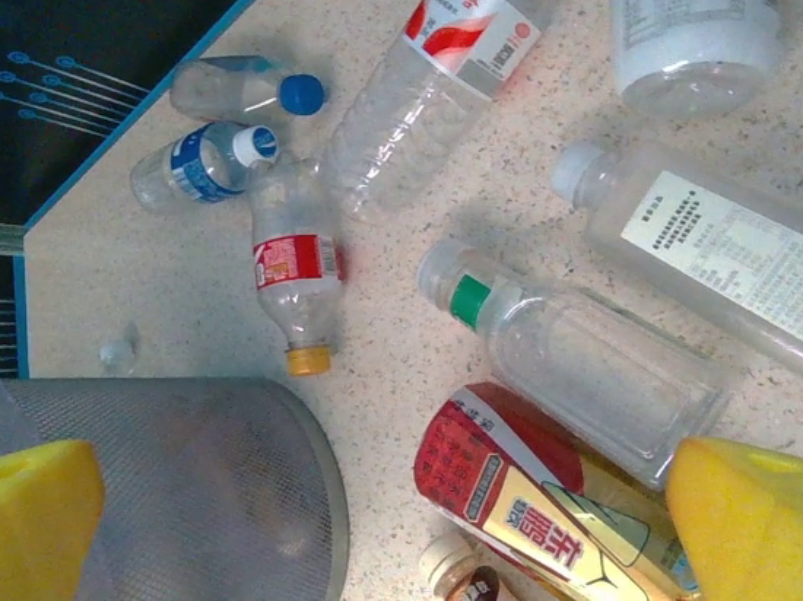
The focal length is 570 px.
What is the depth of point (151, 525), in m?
0.29
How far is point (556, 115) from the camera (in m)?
0.33
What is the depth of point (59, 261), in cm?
78.0
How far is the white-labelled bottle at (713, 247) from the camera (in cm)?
22.1
